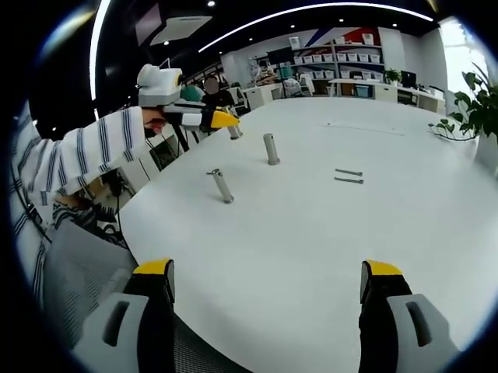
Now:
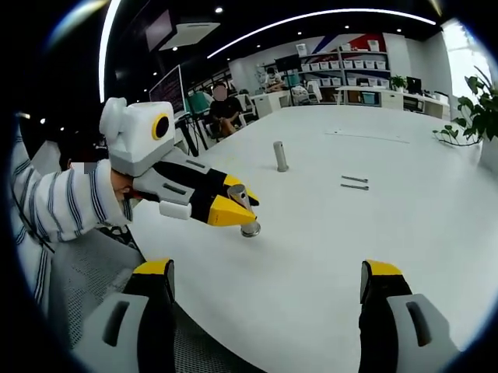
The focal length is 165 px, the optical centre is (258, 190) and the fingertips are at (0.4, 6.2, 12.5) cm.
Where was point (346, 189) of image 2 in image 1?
[340, 182]
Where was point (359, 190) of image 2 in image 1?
[354, 184]
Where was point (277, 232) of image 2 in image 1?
[269, 228]
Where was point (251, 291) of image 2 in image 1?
[245, 289]
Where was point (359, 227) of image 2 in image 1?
[354, 222]
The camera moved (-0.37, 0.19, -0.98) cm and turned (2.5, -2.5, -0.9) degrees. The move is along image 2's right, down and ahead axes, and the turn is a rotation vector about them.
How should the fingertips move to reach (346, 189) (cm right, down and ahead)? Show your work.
In image 1: (340, 182)
Lens distortion: small
Corrected for the turn = (340, 182) rotated by (-2.5, 2.5, 0.9) degrees = (349, 190)
Disparity in x = 349 − 346 = 3 px, too small to triangulate
Depth by eye ≈ 25.7 cm
Right of the camera ≈ 15.1 cm
Down from the camera ≈ -0.2 cm
From the fingertips = (right, down, depth) − fingertips = (15.1, -0.2, 25.7) − (0.4, 6.2, 12.5) = (14.7, -6.4, 13.2) cm
Is that point where the fingertips would close? no
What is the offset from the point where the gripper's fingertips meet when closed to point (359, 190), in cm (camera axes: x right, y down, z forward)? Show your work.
In image 1: (354, 184)
Lens distortion: too large to triangulate
Depth by eye ≈ 24.4 cm
Right of the camera ≈ 17.2 cm
Down from the camera ≈ 0.1 cm
From the fingertips = (right, down, depth) − fingertips = (17.2, 0.1, 24.4) − (0.4, 6.2, 12.5) = (16.8, -6.1, 11.9) cm
Is that point where the fingertips would close? no
